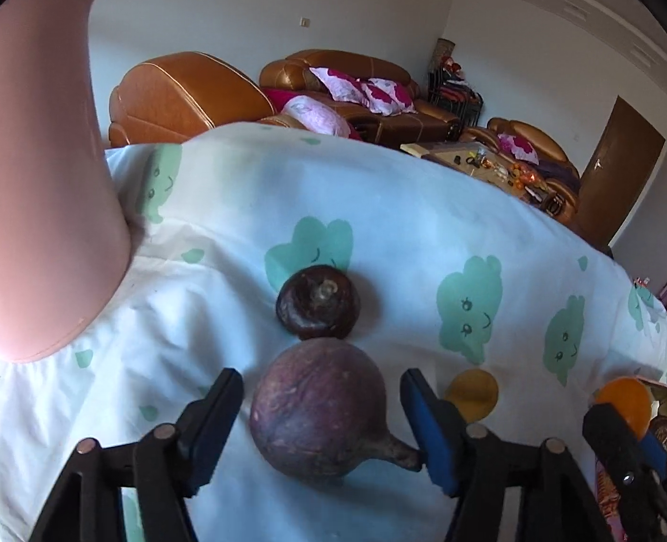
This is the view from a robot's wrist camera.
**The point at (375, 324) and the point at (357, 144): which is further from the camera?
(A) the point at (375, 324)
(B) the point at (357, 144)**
B

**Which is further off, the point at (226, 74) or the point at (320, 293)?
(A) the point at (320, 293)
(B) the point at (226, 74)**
B

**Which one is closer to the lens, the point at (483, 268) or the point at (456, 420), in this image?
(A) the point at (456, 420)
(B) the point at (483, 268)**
A

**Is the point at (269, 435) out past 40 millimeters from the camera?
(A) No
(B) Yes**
B

